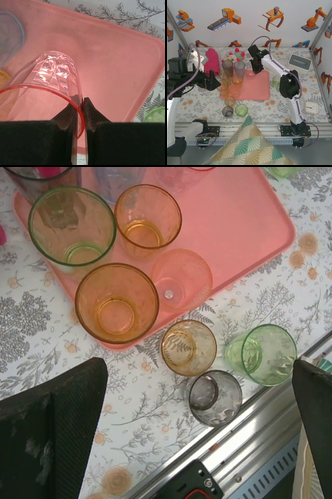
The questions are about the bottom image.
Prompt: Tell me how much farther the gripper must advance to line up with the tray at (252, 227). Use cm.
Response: Roughly 37.8 cm

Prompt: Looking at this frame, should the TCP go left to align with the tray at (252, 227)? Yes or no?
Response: No

